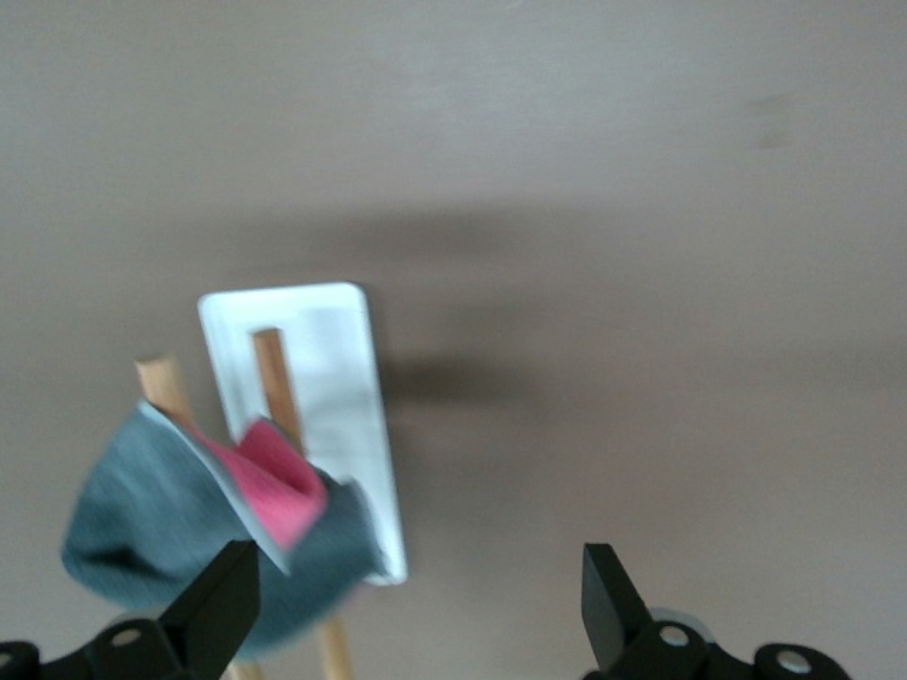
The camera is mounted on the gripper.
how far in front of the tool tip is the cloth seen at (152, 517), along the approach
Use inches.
Looks like 3.5 in.
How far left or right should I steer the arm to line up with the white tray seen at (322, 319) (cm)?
Around 7.9 cm left.
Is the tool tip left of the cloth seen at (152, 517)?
no
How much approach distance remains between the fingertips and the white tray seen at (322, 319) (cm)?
The white tray seen at (322, 319) is 20.4 cm ahead.
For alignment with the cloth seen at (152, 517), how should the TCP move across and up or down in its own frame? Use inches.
In gripper coordinates, pointing the fingers straight at the cloth seen at (152, 517) calls for a shift of 5.2 in left and 1.0 in down.
